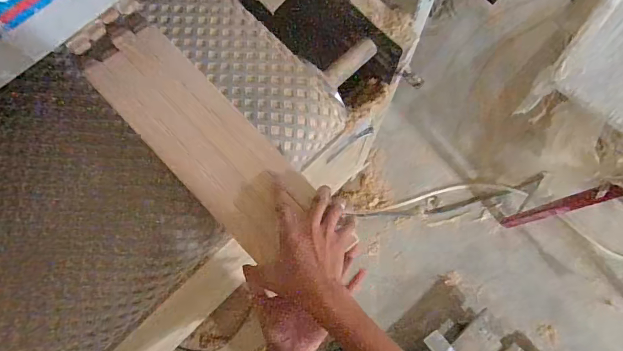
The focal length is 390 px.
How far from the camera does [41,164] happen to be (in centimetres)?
55.4

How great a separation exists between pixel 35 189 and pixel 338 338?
45.1cm

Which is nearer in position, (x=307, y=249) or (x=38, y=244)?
(x=307, y=249)

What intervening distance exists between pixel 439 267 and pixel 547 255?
1.294 ft

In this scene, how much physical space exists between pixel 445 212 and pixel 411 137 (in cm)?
31.4

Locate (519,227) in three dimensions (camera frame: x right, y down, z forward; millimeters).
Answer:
(781, 193, 1445)

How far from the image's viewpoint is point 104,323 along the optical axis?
21.55 inches

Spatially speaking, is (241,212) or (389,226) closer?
(241,212)

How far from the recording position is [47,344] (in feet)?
1.71

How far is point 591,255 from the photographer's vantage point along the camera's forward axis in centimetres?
139.9

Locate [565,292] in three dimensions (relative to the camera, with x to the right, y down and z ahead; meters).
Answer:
(0.926, 0.424, 1.389)

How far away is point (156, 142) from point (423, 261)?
1178 millimetres

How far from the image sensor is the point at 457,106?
150.0 cm

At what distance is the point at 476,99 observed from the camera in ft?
5.02

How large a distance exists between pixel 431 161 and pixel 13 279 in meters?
1.29

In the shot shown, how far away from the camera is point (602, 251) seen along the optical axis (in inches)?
54.74

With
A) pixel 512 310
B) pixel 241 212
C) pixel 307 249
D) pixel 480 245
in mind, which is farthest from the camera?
pixel 480 245

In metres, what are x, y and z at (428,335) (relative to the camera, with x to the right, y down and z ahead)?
(0.393, 0.532, 1.284)

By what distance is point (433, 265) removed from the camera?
1459 millimetres

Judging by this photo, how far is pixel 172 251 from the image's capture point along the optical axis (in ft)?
1.80

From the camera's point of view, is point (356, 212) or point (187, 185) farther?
point (356, 212)

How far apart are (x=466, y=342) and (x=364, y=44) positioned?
1.04 metres

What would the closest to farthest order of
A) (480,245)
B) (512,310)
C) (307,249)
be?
1. (307,249)
2. (512,310)
3. (480,245)
